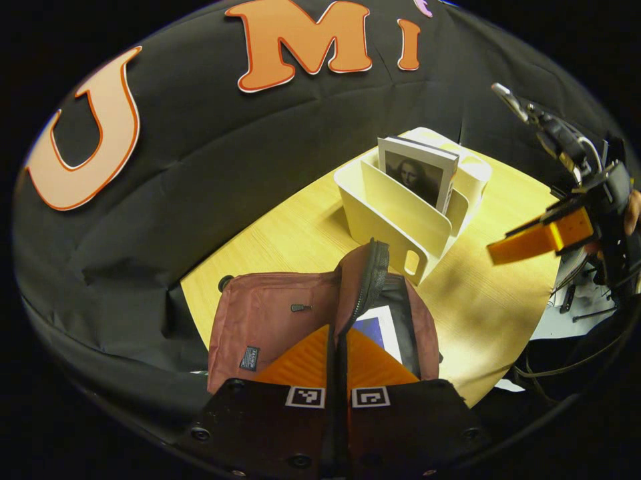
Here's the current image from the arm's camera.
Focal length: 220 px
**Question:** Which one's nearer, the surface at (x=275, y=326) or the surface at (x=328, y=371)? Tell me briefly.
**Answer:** The surface at (x=328, y=371) is closer.

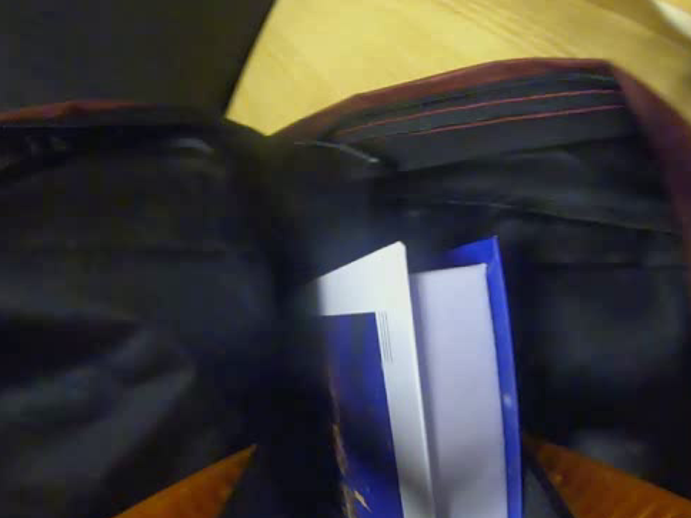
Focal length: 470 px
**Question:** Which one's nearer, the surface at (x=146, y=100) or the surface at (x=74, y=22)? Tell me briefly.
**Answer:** The surface at (x=74, y=22) is closer.

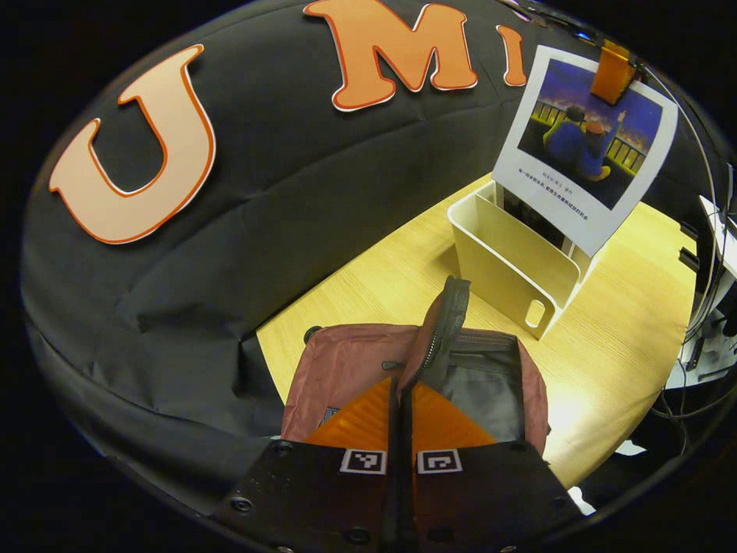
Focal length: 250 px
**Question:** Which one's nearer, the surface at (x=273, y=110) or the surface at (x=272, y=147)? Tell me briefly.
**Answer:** The surface at (x=273, y=110) is closer.

